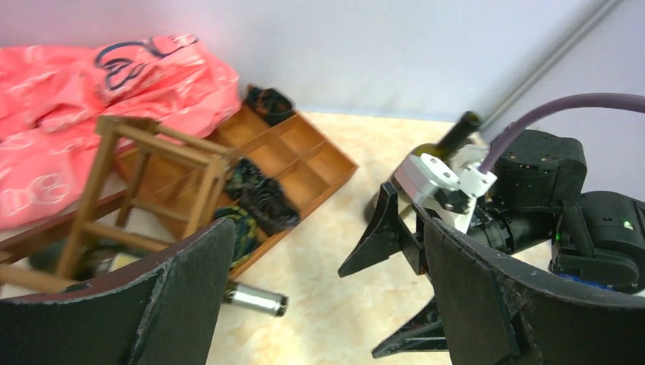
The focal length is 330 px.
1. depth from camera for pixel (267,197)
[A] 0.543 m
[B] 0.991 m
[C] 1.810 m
[A]
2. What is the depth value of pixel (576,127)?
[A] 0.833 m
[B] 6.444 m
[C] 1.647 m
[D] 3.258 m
[A]
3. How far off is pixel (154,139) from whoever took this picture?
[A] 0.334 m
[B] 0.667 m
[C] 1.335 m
[A]
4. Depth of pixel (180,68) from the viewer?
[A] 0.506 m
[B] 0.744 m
[A]
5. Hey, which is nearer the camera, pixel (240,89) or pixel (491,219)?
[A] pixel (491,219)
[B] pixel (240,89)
[A]
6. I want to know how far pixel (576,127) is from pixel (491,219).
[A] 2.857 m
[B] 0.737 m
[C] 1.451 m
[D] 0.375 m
[B]
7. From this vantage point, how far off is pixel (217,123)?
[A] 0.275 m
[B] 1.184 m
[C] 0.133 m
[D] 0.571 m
[D]
